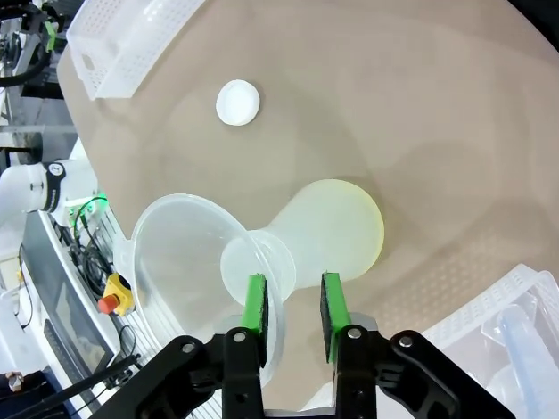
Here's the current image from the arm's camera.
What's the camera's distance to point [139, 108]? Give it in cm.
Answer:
Depth: 45 cm.
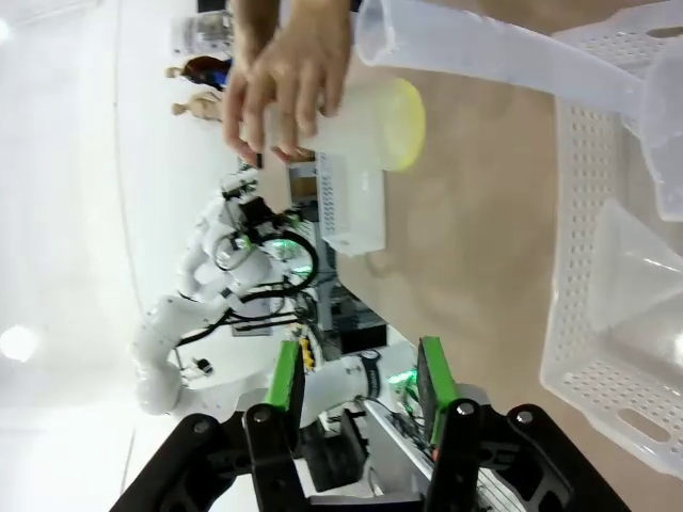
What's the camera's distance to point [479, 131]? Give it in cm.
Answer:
Depth: 45 cm.
